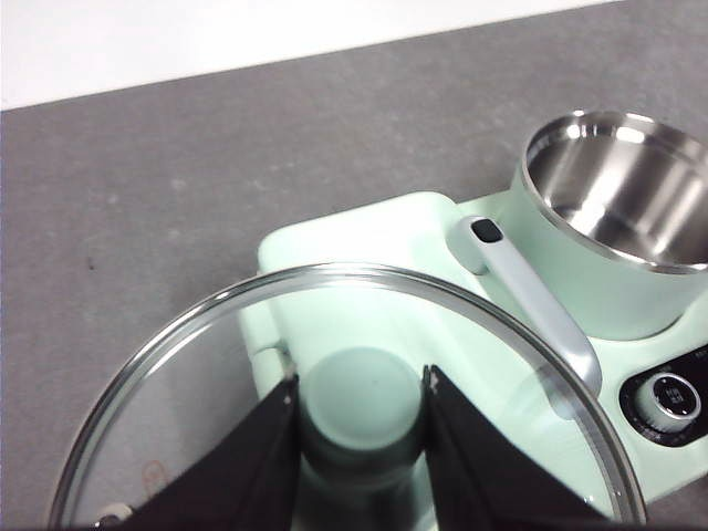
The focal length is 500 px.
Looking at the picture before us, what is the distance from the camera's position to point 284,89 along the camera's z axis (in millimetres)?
651

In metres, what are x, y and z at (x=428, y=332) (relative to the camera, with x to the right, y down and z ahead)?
(0.025, 0.025, 0.190)

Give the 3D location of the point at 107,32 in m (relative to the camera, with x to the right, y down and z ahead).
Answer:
(-0.292, -0.268, 0.578)

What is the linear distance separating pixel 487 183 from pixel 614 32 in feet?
1.418

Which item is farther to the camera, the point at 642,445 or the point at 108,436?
the point at 642,445

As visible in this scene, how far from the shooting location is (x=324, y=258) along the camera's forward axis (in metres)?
0.365

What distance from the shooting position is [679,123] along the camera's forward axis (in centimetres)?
64.2

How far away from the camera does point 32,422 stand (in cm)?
36.9

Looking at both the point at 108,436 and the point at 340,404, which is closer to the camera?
the point at 340,404

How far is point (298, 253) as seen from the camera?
364mm

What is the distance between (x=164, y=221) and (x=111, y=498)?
15.49 inches

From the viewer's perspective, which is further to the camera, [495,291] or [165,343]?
[495,291]

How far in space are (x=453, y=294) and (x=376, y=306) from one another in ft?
0.097

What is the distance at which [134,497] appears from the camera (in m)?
0.145

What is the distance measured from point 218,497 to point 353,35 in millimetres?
732

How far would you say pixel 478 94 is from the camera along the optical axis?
66.1cm

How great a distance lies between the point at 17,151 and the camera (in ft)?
1.817

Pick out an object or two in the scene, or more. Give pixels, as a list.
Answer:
- glass lid [199, 398]
